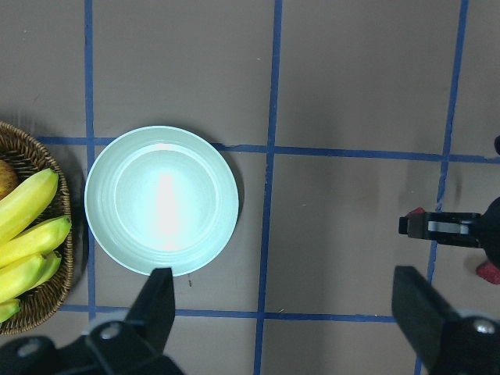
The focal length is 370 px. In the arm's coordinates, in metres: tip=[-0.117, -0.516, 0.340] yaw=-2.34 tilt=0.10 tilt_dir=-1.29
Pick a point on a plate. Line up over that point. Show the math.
Plate: pixel (160, 199)
Spot straight below the gripper: (258, 185)
Gap right in the image ≈ -0.130 m
Gap up in the image ≈ -0.015 m
Image right, in the arm's axes = (cos(yaw), sin(yaw)) = (cos(-2.34), sin(-2.34)) = (-0.696, -0.718)
Image up, in the arm's axes = (-sin(yaw), cos(yaw)) = (0.718, -0.696)
Move = gap right × image right + gap up × image up = -0.130 × (-0.696, -0.718) + (-0.015) × (0.718, -0.696) = (0.080, 0.104) m
Target = tip + move = (-0.117, -0.516) + (0.080, 0.104) = (-0.037, -0.412) m
Length of the move = √(0.080² + 0.104²) = 0.131 m
Lined up before the move (within 0.02 m)? 0.131 ≥ 0.02, so no
